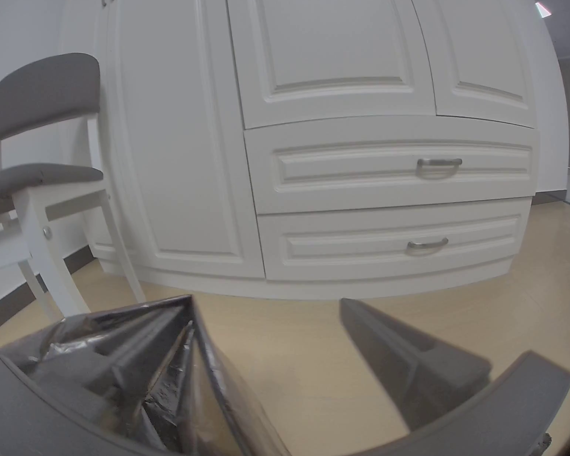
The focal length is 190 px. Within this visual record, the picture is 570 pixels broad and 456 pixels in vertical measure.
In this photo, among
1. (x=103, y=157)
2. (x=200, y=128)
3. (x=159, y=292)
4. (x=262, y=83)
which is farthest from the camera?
(x=159, y=292)

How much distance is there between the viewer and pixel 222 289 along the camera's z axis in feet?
1.798

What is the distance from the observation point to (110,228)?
0.395 metres

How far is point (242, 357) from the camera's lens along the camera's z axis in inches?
14.70

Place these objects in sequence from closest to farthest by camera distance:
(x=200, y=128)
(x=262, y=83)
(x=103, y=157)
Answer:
(x=262, y=83)
(x=200, y=128)
(x=103, y=157)

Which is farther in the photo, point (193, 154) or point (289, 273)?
point (289, 273)

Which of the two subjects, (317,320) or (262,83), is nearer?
(262,83)

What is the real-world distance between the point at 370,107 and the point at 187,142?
0.394m

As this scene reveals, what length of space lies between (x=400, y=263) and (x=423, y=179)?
20.2cm

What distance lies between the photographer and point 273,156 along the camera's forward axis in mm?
366

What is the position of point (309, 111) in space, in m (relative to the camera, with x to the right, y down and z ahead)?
(0.052, -0.218, 0.326)

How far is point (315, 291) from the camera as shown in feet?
1.659

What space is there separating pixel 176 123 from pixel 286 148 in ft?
0.859

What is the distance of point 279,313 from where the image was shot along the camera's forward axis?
49.1 centimetres

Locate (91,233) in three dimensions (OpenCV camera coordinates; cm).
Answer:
(-79.1, 4.9, 55.7)

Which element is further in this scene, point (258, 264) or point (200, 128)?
point (258, 264)

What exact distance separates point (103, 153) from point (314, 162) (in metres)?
0.615

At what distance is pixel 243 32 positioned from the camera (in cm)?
26.2

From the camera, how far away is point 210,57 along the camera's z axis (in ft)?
0.946

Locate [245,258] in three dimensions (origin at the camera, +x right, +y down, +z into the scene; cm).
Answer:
(-9.9, 7.9, 48.1)

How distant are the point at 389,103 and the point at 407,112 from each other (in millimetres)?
42

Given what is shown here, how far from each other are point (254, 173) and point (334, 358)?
420mm

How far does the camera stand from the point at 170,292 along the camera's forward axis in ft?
1.848
